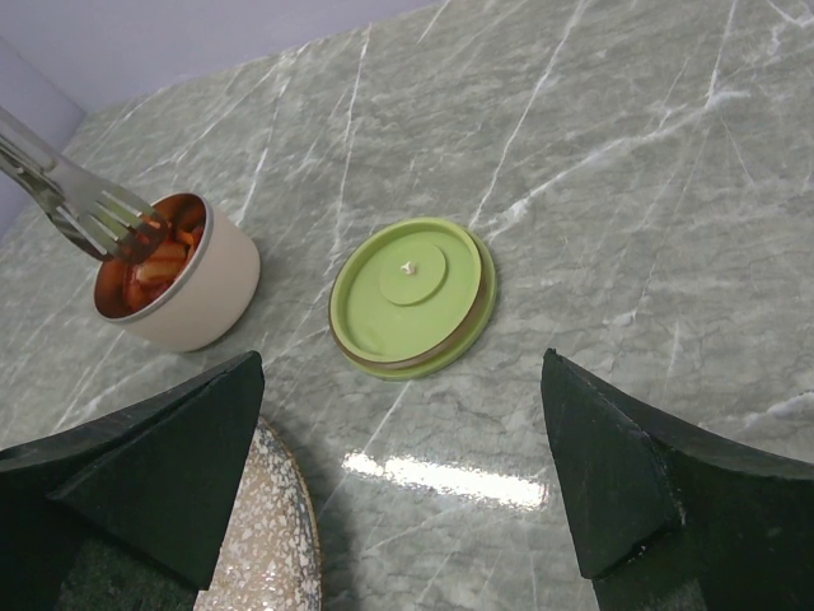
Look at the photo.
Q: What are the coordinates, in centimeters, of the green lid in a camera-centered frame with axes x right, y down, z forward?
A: (-0.2, -0.6, 31.4)
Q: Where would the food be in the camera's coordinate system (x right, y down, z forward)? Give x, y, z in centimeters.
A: (-21.4, -1.9, 39.6)
